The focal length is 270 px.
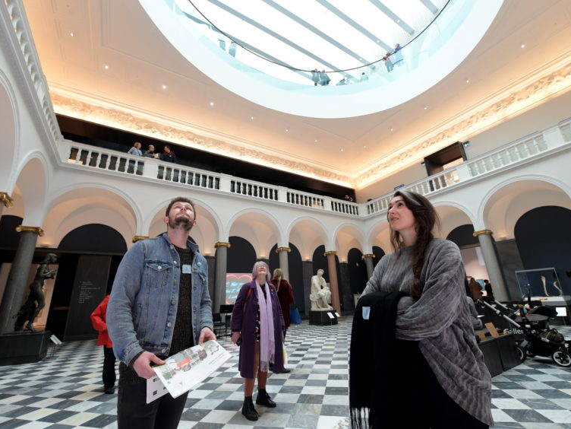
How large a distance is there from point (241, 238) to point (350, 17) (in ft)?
37.6

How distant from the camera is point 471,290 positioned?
4.90m

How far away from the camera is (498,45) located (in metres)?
10.00

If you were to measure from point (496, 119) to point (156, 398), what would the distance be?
16.4 m

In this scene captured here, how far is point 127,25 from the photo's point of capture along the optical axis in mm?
8988

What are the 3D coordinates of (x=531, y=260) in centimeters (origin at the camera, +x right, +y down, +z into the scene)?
(1040, 194, 1092)

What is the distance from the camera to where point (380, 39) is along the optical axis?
12813 millimetres

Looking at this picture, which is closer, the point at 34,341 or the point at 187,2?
the point at 34,341

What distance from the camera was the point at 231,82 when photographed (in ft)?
39.2

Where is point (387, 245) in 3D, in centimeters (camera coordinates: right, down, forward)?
(638, 192, 1633)

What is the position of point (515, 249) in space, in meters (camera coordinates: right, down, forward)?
(10.00, 1.54, 11.27)

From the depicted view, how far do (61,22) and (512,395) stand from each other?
14.3m

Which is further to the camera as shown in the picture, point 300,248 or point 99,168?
point 300,248

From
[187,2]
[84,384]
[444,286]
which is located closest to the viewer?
[444,286]

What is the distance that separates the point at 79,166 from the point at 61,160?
0.45m

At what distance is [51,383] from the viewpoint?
179 inches

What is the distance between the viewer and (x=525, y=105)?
11.6 metres

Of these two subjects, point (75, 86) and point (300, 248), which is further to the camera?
point (300, 248)

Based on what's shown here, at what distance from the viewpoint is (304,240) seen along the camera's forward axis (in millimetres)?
15343

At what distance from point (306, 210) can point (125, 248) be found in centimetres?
811

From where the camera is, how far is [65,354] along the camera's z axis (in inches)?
284

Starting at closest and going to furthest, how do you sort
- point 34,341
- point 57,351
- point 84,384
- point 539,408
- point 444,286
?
1. point 444,286
2. point 539,408
3. point 84,384
4. point 34,341
5. point 57,351

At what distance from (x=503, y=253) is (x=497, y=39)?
8.68 meters
